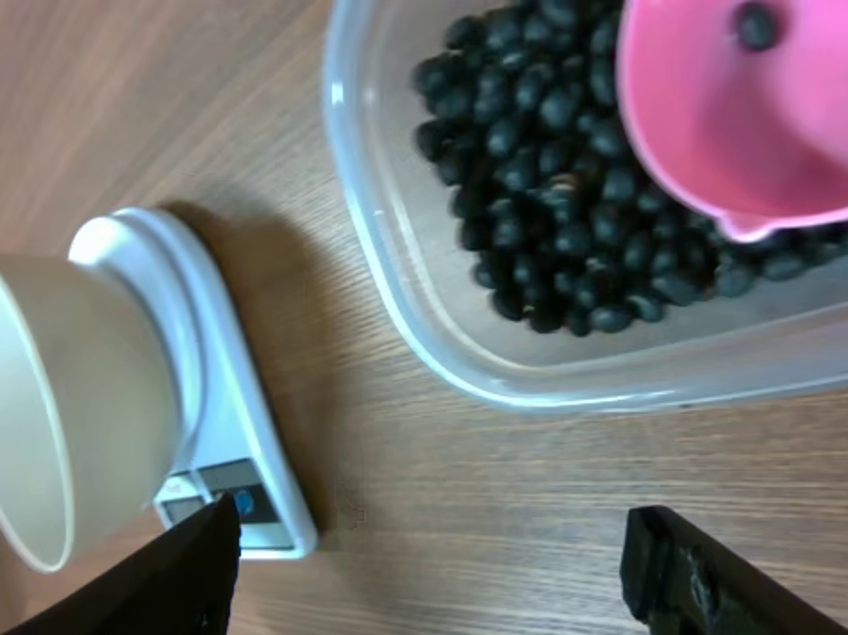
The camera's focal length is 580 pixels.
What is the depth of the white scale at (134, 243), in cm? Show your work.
Physical size ≈ 21.2 cm
Edges: (120, 211), (250, 558)
Size in pixels = √((250 - 120)² + (558 - 211)²) = 371 px
Depth = focal length × physical size / size in pixels = 580 × 21.2 / 371 = 33.1 cm
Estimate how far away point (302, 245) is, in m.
0.278
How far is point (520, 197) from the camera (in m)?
0.148
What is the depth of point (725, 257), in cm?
13.1
